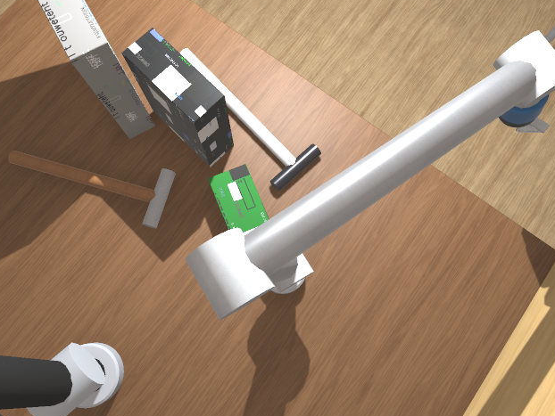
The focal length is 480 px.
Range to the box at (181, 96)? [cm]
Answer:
72 cm.
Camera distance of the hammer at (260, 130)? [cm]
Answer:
91 cm.
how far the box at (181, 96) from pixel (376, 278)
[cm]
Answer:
47 cm.
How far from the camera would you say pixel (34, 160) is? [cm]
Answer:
89 cm.
